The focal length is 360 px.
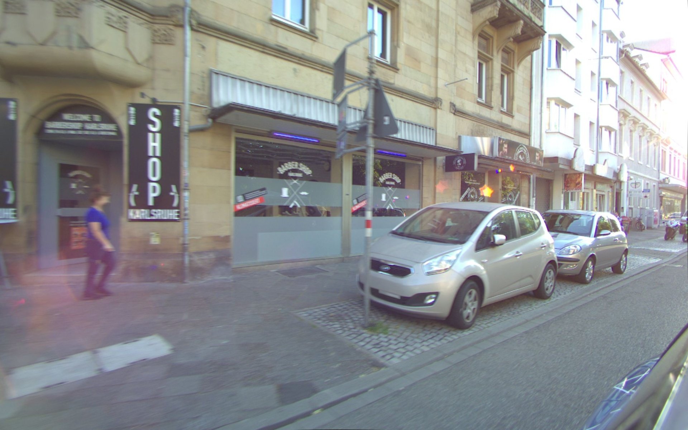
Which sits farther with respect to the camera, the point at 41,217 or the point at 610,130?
the point at 610,130

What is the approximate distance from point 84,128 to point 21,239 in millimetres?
2087

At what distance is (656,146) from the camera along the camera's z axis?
3171 cm

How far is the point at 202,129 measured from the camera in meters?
6.53

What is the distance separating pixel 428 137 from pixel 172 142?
23.5 feet

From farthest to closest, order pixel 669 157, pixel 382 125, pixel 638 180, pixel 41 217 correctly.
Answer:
pixel 669 157
pixel 638 180
pixel 41 217
pixel 382 125

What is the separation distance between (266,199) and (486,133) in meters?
9.19

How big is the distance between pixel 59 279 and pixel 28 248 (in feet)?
2.52

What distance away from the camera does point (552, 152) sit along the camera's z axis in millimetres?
16077

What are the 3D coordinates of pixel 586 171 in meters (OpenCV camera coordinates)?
(11.97, -1.84, 17.28)

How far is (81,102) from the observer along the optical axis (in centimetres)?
628

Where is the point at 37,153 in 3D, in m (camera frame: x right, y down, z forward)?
(-5.32, -0.97, 6.26)

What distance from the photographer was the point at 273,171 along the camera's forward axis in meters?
11.5

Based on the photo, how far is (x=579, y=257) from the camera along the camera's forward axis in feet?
24.1

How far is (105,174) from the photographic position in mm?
7623

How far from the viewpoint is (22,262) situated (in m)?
6.00

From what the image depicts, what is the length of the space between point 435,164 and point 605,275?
510 cm

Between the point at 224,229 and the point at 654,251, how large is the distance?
1594 cm

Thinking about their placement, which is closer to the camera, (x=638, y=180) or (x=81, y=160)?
(x=81, y=160)

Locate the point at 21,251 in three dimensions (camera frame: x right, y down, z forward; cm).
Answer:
(-542, 67, 606)

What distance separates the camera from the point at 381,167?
41.9ft

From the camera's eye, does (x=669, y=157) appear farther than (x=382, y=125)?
Yes

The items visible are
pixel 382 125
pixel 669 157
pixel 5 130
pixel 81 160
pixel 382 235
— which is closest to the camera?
pixel 382 125
